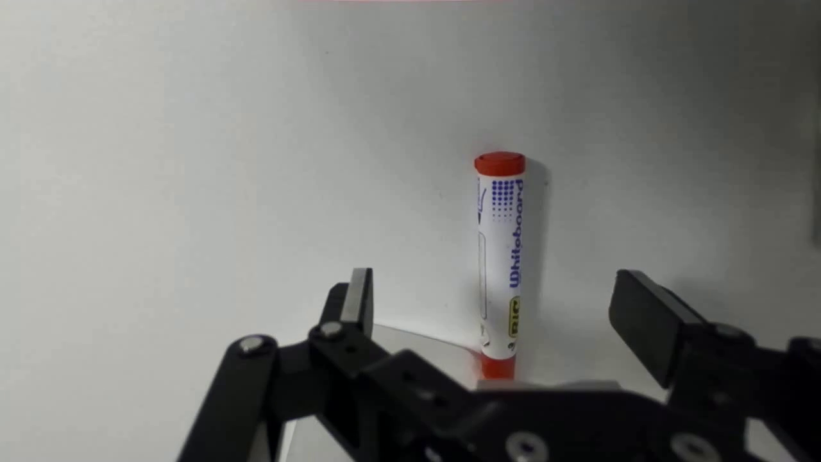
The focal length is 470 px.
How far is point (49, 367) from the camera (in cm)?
23.6
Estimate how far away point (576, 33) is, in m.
0.193
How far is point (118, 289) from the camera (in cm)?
22.3
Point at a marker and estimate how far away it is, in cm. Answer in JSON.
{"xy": [500, 165], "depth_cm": 19.9}
